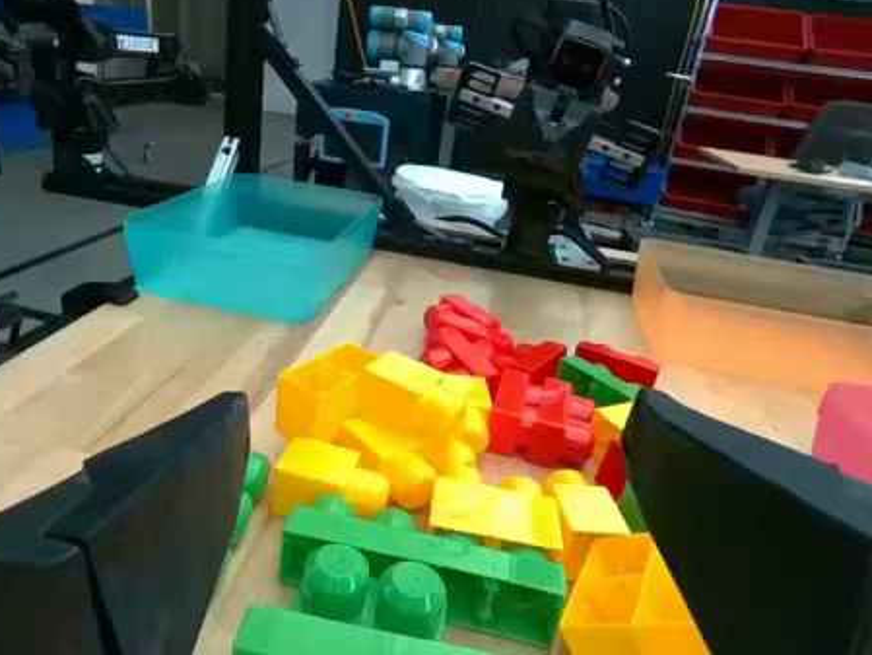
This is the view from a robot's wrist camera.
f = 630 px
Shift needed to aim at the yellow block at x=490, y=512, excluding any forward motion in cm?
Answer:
4.3cm right / 14.4cm down
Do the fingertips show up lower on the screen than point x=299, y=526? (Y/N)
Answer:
N
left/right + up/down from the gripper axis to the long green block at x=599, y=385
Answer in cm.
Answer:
14.4cm right / 15.0cm down
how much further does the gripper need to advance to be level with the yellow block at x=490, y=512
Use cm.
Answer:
about 15.6cm
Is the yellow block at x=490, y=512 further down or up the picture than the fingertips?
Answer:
down
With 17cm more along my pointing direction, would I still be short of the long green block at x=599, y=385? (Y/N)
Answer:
Y
